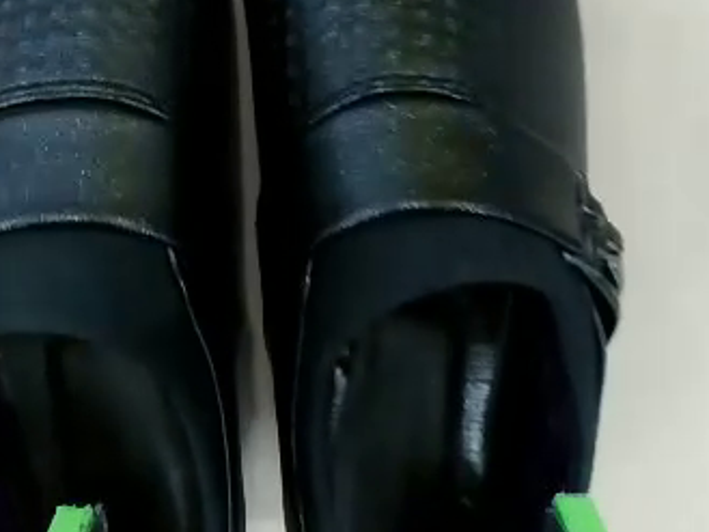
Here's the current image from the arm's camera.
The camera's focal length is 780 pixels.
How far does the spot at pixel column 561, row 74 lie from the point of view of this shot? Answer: Approximately 16.3 cm.
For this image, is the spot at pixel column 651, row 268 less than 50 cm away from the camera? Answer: Yes
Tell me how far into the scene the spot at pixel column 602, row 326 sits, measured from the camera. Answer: It's 14.8 cm away.
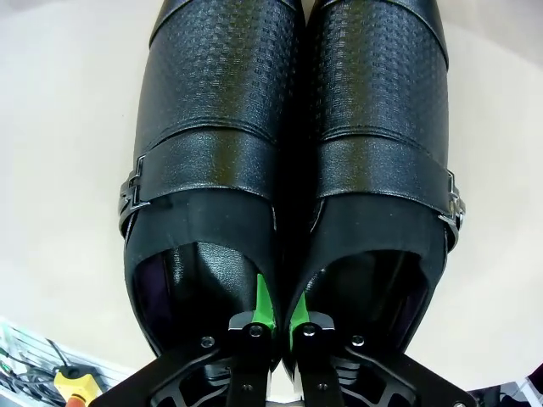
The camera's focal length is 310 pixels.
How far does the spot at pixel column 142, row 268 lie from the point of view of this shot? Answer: Approximately 10.6 cm.
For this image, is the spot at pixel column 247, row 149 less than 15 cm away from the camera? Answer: Yes
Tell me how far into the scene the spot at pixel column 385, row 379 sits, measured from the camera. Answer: It's 7.9 cm away.
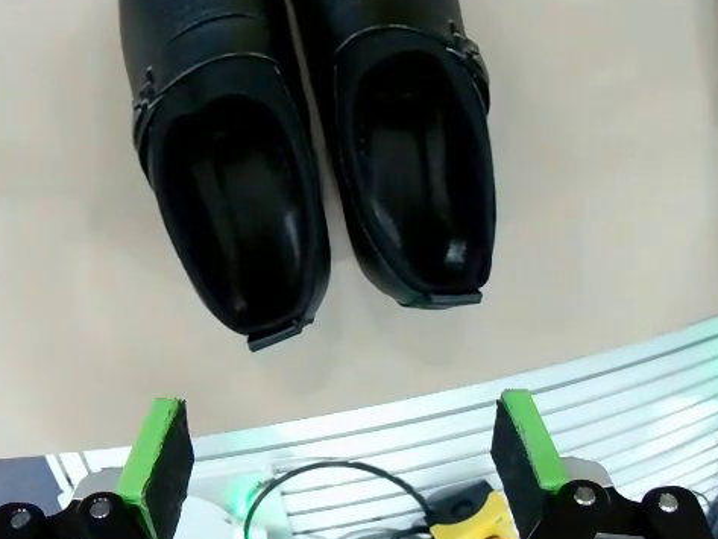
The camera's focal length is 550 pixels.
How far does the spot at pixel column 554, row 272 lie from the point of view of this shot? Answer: Approximately 34.6 cm.
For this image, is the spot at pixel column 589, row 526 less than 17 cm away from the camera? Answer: Yes
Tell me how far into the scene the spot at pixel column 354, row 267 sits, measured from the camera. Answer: It's 32.5 cm away.
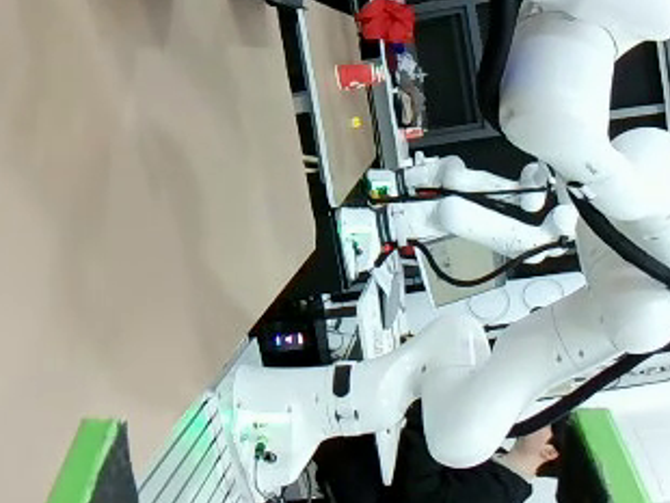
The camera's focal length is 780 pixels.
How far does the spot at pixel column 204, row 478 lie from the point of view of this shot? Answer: Approximately 103.9 cm.
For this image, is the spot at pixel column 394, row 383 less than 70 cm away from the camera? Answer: No
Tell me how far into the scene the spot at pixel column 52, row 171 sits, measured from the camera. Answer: It's 50.0 cm away.
